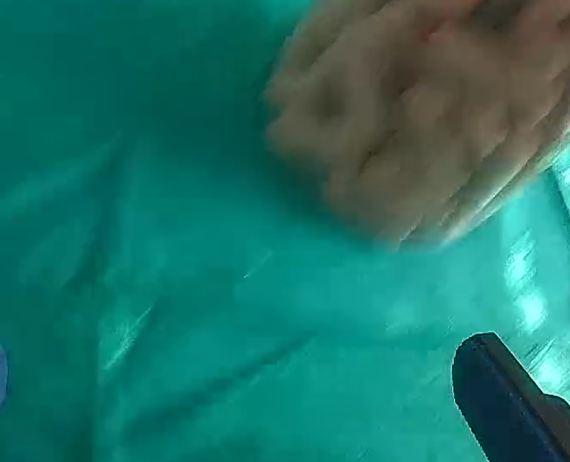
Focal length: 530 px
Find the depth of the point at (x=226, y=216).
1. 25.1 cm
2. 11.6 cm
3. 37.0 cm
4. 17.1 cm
4. 17.1 cm
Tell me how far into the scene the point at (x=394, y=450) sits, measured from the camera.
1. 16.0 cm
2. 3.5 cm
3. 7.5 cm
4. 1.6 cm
1. 16.0 cm
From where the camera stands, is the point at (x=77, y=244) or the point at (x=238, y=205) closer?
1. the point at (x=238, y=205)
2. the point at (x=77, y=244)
2. the point at (x=77, y=244)
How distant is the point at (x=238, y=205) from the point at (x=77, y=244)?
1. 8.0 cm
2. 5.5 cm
2. 5.5 cm
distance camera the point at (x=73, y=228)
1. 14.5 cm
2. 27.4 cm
1. 14.5 cm
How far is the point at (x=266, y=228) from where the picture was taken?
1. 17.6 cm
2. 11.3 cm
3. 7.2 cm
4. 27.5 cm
1. 17.6 cm
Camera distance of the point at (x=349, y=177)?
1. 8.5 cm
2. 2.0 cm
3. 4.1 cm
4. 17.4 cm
4. 17.4 cm
